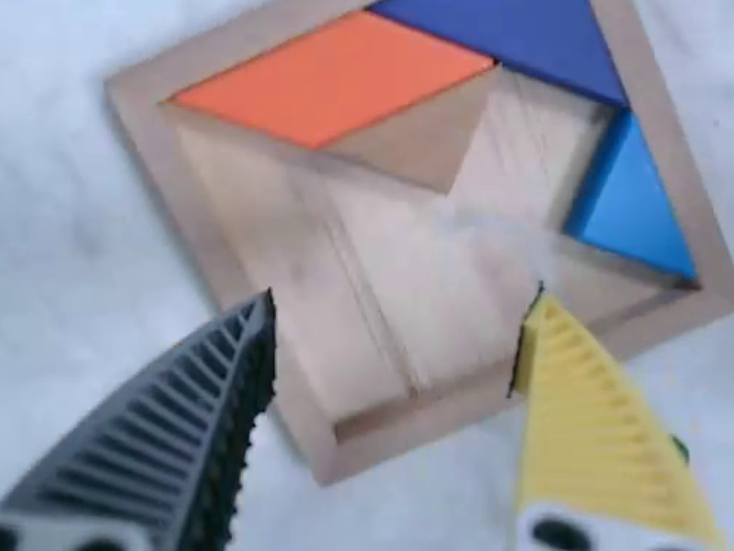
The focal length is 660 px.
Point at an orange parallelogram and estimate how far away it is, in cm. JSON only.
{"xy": [336, 75], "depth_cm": 15.2}
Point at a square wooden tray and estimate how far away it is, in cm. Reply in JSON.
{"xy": [146, 127], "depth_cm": 15.6}
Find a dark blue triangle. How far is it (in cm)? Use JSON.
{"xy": [513, 9], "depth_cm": 15.1}
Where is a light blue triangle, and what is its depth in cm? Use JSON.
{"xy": [630, 206], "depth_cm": 16.0}
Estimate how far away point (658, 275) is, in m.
0.172
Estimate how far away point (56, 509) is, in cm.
7.7
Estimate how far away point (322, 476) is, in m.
0.174
